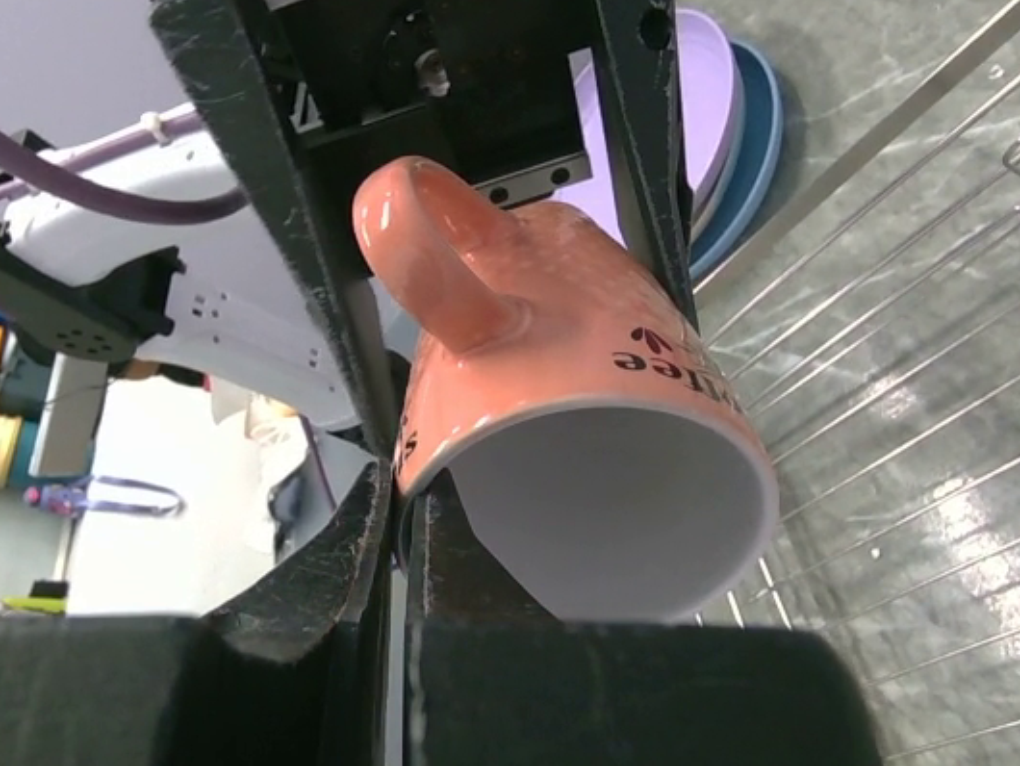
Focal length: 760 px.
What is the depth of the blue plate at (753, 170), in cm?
49.5
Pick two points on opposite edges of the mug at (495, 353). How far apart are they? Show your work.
Physical size ≈ 10.1 cm
Edge pixels: (354, 212), (729, 586)
Size in the image = √((729 - 354)² + (586 - 212)²) = 530 px
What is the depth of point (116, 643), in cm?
3.3
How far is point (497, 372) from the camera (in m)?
0.13
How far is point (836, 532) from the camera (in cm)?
40.6
